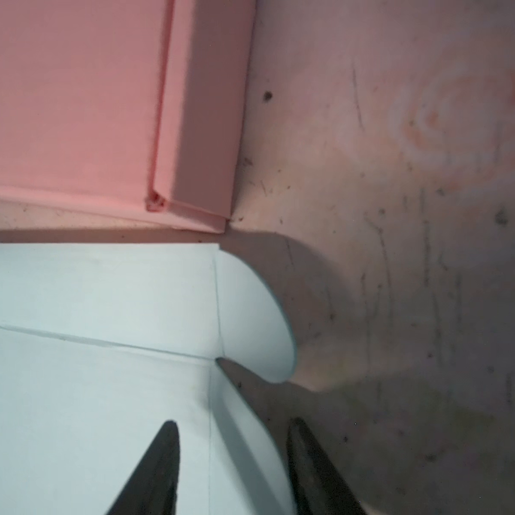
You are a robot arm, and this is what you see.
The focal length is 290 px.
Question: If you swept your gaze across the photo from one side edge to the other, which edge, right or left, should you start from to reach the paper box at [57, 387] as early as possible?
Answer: left

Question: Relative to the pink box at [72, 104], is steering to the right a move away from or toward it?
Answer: away from

